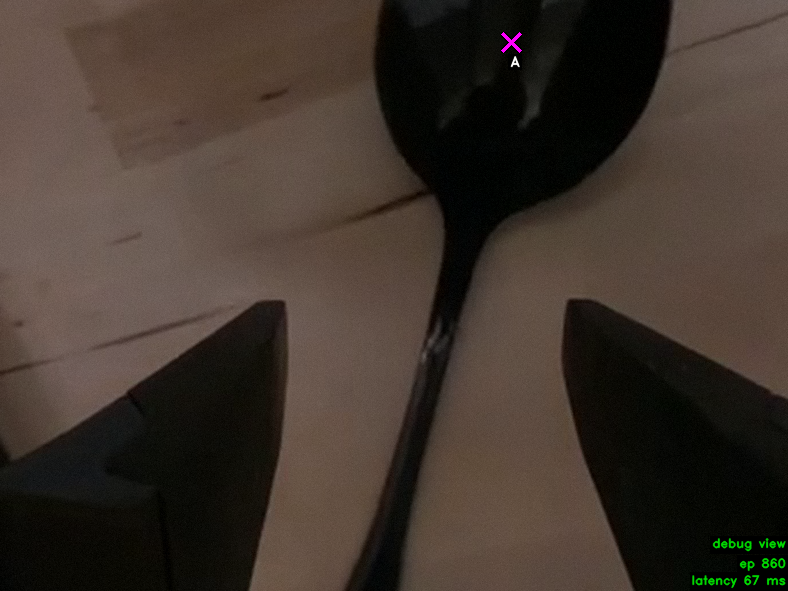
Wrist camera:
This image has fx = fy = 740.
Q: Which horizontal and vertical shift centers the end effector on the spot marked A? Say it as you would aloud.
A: one centimetre right, then four centimetres up
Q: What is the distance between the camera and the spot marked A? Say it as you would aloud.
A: ten centimetres
